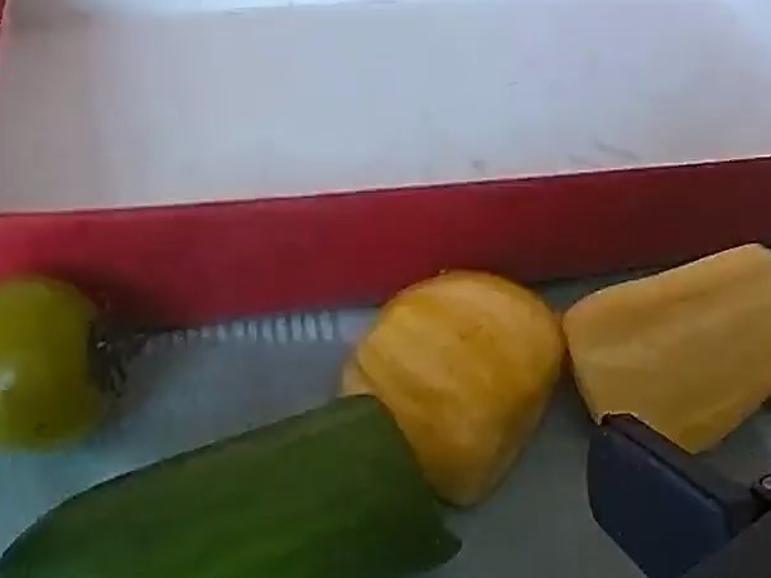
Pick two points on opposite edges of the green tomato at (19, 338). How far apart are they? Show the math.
True span ≈ 3.2 cm
Edge pixels: (3, 281), (49, 444)
Apparent span = √((49 − 3)² + (444 − 281)²) = 169 px
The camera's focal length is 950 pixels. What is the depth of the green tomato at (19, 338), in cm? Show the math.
Depth = focal length × true span / apparent span = 950 × 3.2 / 169 = 18.0 cm
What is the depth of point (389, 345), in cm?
18.6
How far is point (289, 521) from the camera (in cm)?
13.7
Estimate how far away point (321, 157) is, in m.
0.271
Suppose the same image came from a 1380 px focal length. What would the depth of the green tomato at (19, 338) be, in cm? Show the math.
Depth = focal length × true span / apparent span = 1380 × 3.2 / 169 = 26.1 cm
